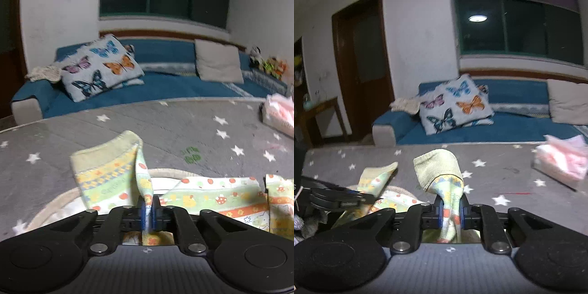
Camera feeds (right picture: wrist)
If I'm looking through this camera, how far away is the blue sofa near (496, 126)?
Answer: 1.38 m.
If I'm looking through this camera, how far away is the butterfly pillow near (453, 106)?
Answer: 1.41 m.
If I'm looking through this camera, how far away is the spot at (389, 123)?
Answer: 1.22 m.
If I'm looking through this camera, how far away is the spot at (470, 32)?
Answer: 2.01 m.
